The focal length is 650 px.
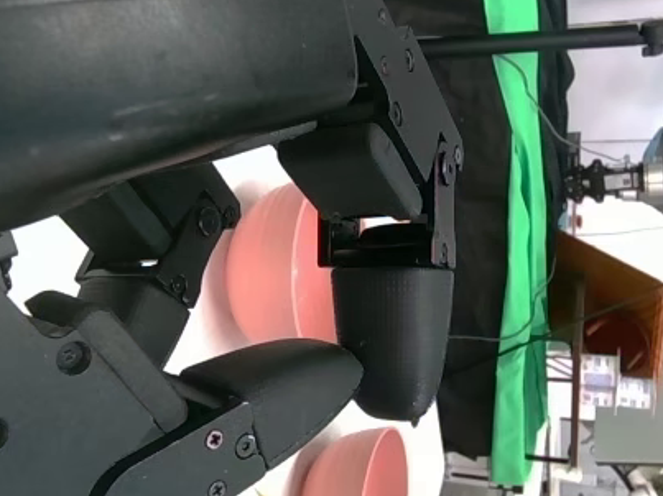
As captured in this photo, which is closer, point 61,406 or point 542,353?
point 61,406

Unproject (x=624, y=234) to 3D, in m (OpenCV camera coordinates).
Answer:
(0.858, -0.041, 1.863)

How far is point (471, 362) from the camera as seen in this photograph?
3.451ft

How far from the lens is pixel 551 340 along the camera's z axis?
45.45 inches

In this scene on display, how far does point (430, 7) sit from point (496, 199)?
0.275m

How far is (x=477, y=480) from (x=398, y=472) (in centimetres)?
75.6

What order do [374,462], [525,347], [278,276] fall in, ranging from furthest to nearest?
[525,347], [374,462], [278,276]

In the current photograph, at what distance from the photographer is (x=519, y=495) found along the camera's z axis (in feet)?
4.059

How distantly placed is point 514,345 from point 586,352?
0.197 m

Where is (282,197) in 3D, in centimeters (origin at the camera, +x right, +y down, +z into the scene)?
(-2.8, -2.8, 37.4)

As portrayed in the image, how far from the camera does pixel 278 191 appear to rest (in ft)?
1.258

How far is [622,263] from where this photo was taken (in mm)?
1190

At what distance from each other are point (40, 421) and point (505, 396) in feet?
3.460

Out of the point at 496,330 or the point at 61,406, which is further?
the point at 496,330

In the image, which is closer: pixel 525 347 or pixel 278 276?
pixel 278 276

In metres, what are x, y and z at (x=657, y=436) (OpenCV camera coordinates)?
(0.717, 0.415, 1.377)

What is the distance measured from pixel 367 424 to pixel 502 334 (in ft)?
1.538

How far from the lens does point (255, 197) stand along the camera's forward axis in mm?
407

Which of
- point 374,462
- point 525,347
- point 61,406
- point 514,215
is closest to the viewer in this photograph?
point 61,406

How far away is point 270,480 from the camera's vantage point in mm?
417

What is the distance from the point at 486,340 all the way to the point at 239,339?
711 millimetres

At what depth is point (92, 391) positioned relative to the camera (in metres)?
0.085

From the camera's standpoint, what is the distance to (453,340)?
3.428ft
